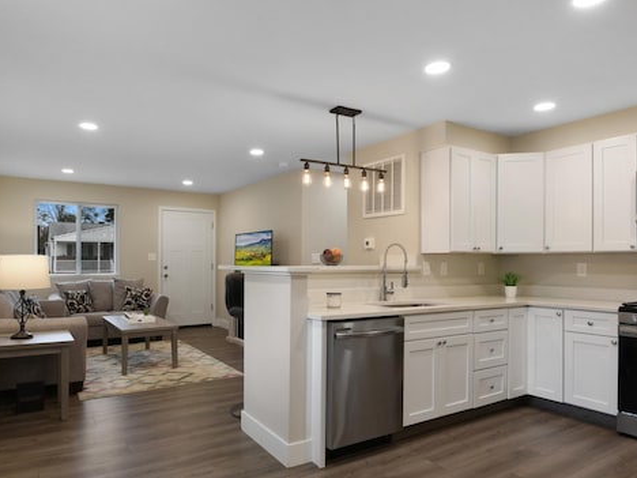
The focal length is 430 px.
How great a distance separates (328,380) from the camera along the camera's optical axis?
2669 millimetres

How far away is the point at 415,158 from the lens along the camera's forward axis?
4351mm

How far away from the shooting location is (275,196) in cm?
673

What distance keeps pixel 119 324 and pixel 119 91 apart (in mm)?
2698

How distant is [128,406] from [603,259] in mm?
4339

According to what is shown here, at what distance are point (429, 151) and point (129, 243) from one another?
5.34 m

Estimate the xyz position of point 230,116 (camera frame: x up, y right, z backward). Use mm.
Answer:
(1089, -793, -3853)

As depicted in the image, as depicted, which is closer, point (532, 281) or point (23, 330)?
point (23, 330)

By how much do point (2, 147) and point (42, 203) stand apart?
2203 millimetres

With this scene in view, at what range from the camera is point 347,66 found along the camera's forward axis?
294cm

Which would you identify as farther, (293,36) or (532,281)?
(532,281)

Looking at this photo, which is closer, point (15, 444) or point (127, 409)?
point (15, 444)

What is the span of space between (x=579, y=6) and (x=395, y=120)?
181cm

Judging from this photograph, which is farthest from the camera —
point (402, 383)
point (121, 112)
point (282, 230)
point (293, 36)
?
point (282, 230)

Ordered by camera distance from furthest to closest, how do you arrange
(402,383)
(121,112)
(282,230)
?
1. (282,230)
2. (121,112)
3. (402,383)

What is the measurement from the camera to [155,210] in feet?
24.7

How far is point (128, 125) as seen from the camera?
405 cm

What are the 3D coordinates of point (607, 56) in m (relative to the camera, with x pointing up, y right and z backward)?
(1.13, 1.79, -2.94)

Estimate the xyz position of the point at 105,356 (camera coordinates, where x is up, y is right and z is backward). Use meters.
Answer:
(-1.50, -2.74, -5.27)

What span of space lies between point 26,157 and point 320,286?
438cm

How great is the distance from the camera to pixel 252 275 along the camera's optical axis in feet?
10.3

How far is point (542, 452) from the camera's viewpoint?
2.95m

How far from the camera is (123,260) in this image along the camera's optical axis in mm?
7164
